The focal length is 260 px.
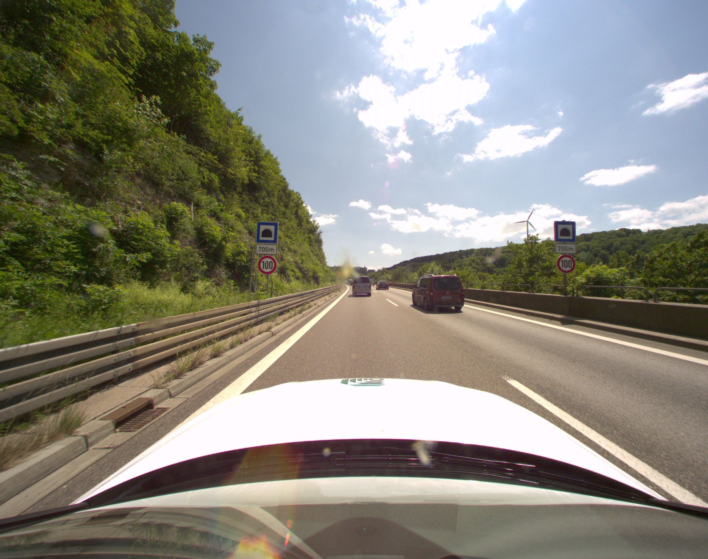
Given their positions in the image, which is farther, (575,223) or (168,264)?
(575,223)

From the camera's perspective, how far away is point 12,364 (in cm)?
249

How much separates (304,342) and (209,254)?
8.69m

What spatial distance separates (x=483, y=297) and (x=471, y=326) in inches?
358

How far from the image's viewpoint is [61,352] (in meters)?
2.87

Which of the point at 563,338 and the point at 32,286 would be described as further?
the point at 563,338

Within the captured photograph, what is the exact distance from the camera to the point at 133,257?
23.1ft

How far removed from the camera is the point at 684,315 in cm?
628

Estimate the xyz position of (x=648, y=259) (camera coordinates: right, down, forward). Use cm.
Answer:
(1396, -90, 1280)

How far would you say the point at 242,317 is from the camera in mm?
7094

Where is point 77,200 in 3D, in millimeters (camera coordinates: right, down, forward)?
(-7841, -2140, 7376)

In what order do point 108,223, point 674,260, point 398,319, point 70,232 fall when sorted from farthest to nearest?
point 674,260 → point 398,319 → point 108,223 → point 70,232

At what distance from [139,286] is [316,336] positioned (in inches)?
194

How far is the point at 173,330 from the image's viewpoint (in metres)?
4.52

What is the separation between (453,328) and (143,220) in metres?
10.4

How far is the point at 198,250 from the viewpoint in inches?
462

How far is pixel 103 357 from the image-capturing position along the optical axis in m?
3.40

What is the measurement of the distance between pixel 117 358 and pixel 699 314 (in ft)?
36.6

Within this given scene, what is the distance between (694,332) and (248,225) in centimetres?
2457

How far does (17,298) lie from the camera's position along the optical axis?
15.1 ft

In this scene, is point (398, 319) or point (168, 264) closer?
point (168, 264)

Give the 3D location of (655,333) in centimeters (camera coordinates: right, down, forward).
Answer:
(714, 133, 639)

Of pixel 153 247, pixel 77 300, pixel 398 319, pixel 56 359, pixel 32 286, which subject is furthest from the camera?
pixel 398 319
